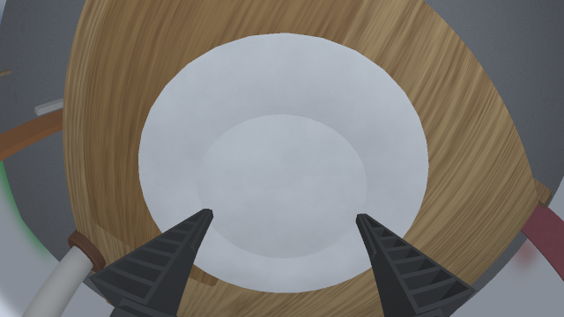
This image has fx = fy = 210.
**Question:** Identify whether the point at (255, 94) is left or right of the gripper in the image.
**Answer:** Left.

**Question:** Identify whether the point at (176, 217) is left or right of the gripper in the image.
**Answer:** Left.

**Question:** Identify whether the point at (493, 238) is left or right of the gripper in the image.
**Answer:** Right.

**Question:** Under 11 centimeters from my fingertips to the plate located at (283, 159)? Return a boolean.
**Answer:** True

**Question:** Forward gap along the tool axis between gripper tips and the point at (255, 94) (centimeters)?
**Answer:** 4.2 centimeters.

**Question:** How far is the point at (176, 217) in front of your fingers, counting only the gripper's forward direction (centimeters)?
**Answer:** 4.0 centimeters.

